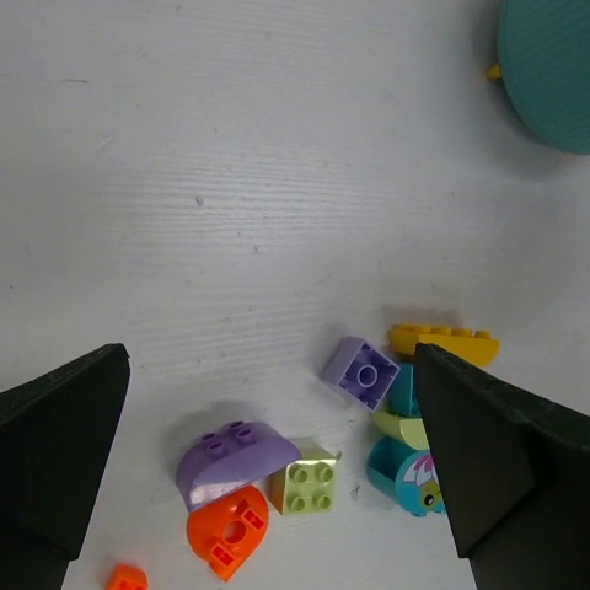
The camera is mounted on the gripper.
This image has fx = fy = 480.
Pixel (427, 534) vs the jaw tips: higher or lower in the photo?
Pixel (427, 534) is lower in the photo.

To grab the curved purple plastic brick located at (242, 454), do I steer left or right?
My answer: left.

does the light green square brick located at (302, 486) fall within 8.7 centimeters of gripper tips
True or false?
false

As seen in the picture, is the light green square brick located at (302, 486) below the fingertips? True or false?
True.

